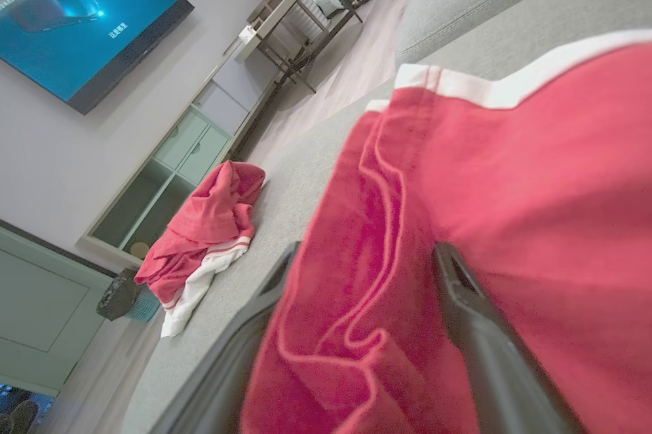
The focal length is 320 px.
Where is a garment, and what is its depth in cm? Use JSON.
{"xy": [210, 232], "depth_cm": 32.8}
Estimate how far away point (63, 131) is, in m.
1.791
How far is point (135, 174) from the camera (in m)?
1.794
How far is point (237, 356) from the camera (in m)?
0.069
